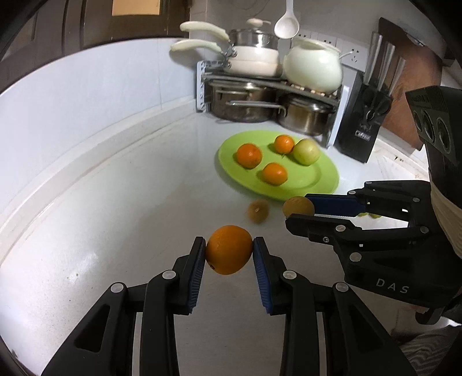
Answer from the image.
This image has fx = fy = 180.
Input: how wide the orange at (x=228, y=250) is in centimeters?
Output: 2.9 cm.
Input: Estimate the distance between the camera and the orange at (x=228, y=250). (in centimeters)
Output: 10.8 cm.
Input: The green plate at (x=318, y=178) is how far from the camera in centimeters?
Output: 28.1 cm.
